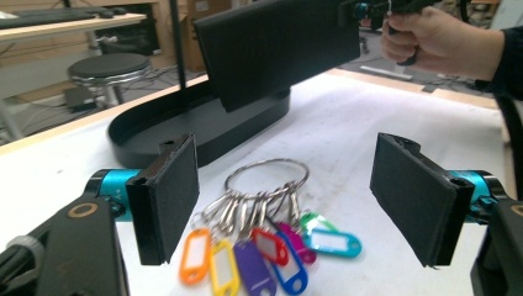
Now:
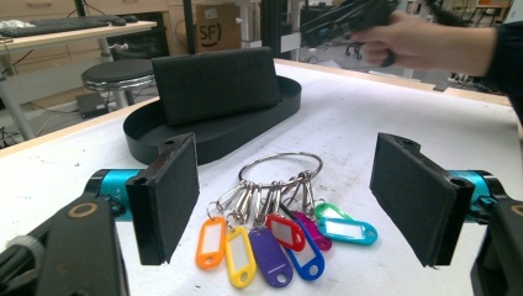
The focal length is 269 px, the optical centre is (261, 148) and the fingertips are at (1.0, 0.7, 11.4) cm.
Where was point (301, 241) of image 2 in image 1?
[285, 255]
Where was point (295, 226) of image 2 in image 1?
[279, 240]
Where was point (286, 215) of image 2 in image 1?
[272, 226]
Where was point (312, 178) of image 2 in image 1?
[298, 188]
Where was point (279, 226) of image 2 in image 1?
[263, 239]
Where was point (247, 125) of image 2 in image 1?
[236, 128]
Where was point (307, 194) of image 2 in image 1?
[293, 205]
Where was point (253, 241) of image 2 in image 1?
[237, 254]
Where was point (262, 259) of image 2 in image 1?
[246, 274]
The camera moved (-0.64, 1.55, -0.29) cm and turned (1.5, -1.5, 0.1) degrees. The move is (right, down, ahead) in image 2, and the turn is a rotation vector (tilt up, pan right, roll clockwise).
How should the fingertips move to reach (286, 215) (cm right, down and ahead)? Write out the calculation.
Same point in image 1: (272, 226)
Lens distortion: small
With the camera's turn undone = (272, 226) rotated by (-1.5, 1.5, -0.1) degrees = (279, 234)
Disparity in y = 234 - 215 = 19 px
Pixels from centre = 234 - 148 = 86 px
Depth = (focal length * move down - pixels from centre * move ahead) / disparity = (269 * 1.55 - 86 * (-0.29)) / 19 = (416.95 - (-24.94)) / 19 = 441.89 / 19 = 23.3 cm
Right of the camera = (x - centre x) * depth / focal length = (286 - 261) * 23.3 / 269 = 2.2 cm
Down from the camera = (y - centre y) * depth / focal length = (215 - 148) * 23.3 / 269 = 5.8 cm
Offset = (right, down, depth) - fingertips = (2.2, 5.8, 23.3) - (1.0, 0.7, 11.4) = (1.2, 5.1, 11.9) cm
Is that point where the fingertips would close? no
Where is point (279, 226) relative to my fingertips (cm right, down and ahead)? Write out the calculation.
Same point in image 1: (263, 239)
Lens distortion: small
With the camera's turn undone = (263, 239) rotated by (-1.5, 1.5, -0.1) degrees = (270, 247)
Disparity in y = 247 - 226 = 21 px
Pixels from centre = 247 - 148 = 99 px
Depth = (focal length * move down - pixels from centre * move ahead) / disparity = (269 * 1.55 - 99 * (-0.29)) / 21 = (416.95 - (-28.71)) / 21 = 445.66 / 21 = 21.2 cm
Right of the camera = (x - centre x) * depth / focal length = (279 - 261) * 21.2 / 269 = 1.4 cm
Down from the camera = (y - centre y) * depth / focal length = (226 - 148) * 21.2 / 269 = 6.1 cm
Offset = (right, down, depth) - fingertips = (1.4, 6.1, 21.2) - (1.0, 0.7, 11.4) = (0.4, 5.4, 9.8) cm
Is that point where the fingertips would close? no
